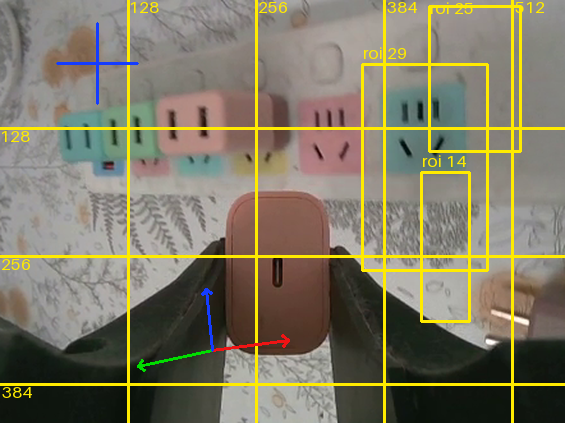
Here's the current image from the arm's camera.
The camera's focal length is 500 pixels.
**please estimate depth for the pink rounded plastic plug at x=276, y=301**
13.4 centimetres.

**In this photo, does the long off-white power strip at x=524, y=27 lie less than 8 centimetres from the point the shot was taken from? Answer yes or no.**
No.

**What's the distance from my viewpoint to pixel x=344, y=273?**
12.0 centimetres.

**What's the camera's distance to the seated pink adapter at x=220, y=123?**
19.7 centimetres.

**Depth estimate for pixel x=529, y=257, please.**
20.7 centimetres.

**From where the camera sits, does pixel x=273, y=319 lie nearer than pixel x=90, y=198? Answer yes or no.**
Yes.

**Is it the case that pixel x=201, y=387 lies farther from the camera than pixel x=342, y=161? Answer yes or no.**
No.

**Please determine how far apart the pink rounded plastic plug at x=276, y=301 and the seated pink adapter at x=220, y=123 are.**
8.9 centimetres.

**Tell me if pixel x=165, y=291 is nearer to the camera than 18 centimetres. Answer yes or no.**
Yes.

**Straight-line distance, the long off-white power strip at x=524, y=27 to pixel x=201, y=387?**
15.4 centimetres.

